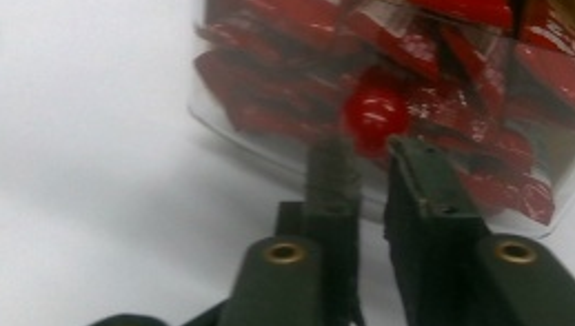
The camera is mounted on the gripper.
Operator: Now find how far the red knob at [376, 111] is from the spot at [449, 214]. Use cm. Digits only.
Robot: 3.6
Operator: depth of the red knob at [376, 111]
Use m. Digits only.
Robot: 0.105
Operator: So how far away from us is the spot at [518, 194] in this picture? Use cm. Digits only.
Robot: 13.2
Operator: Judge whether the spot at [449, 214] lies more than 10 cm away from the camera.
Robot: nope
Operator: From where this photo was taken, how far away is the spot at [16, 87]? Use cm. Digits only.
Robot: 19.8
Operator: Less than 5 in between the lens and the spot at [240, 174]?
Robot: nope
